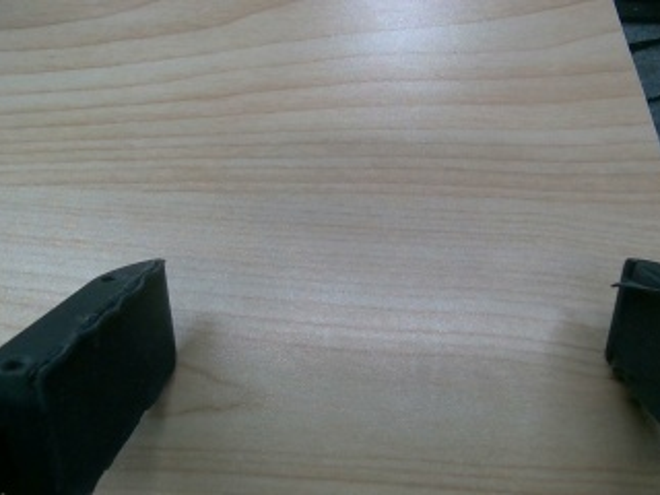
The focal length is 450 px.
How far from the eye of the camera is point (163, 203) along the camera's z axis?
12.1 cm

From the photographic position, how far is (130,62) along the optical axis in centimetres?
14.4

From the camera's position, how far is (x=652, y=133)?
4.89 inches

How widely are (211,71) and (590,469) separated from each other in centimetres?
14.5

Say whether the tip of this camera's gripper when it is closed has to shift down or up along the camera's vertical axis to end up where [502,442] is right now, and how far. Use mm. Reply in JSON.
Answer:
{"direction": "down", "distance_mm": 34}

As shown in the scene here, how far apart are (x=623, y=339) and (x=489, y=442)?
0.034 metres

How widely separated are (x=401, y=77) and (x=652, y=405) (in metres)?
0.107

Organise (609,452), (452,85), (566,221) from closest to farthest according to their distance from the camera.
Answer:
1. (609,452)
2. (566,221)
3. (452,85)

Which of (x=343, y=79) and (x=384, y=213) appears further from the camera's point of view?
(x=343, y=79)

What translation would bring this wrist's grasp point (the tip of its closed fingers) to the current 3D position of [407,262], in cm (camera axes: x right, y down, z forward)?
(0.5, -0.3, -0.2)

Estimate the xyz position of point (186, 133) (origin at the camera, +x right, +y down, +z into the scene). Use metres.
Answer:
(-0.041, -0.033, 0.130)

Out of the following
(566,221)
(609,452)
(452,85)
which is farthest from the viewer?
(452,85)

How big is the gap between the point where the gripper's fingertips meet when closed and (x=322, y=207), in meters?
0.024

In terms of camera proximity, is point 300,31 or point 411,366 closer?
point 411,366

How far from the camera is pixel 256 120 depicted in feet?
0.431

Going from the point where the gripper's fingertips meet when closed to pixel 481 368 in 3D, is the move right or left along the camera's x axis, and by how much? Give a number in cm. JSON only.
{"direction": "right", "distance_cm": 1.9}

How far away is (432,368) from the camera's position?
99mm

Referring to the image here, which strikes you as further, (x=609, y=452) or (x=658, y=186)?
(x=658, y=186)

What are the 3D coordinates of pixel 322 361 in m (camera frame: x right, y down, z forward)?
(-0.001, 0.026, 0.101)

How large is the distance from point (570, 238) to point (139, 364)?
0.333 ft

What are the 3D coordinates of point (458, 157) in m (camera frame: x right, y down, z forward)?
(0.036, -0.025, 0.123)

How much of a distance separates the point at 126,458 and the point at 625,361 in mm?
102

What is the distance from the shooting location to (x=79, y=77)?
5.59 inches

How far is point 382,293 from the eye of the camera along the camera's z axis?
0.351ft

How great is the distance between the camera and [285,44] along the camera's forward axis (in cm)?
14.5

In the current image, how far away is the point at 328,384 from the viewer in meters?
0.098
